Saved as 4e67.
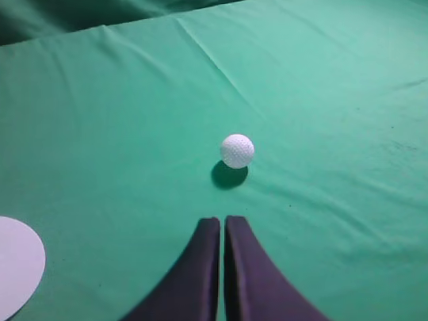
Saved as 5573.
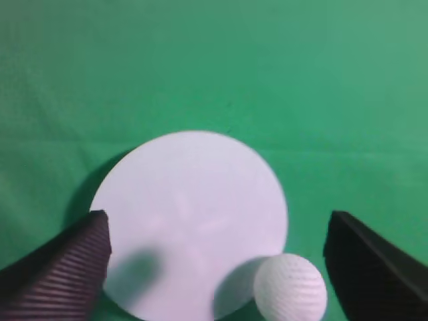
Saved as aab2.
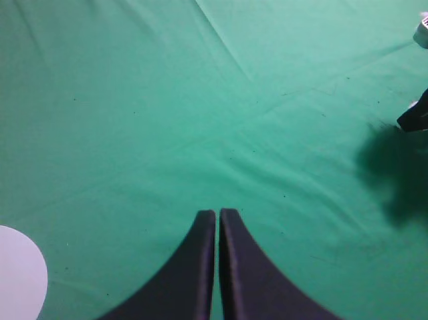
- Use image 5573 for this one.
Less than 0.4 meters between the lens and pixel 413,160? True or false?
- true
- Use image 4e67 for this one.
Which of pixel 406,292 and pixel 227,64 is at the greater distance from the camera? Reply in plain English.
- Probably pixel 227,64.
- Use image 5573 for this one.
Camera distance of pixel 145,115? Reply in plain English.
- Somewhere near 0.199 meters.
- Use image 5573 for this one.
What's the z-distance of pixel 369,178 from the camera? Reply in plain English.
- Roughly 0.201 meters from the viewpoint.
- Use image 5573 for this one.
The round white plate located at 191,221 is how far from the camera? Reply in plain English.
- Approximately 0.198 meters.
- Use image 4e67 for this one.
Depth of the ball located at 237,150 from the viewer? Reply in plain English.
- 0.434 meters.
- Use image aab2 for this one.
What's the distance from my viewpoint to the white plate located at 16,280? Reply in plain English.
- About 0.298 meters from the camera.
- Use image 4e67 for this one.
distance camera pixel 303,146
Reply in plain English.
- Roughly 0.492 meters from the viewpoint.
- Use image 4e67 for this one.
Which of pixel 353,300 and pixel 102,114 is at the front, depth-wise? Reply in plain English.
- Looks like pixel 353,300.
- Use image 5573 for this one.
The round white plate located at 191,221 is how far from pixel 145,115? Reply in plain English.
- Just about 0.069 meters.
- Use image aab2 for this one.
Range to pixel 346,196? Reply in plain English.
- Looks like 0.390 meters.
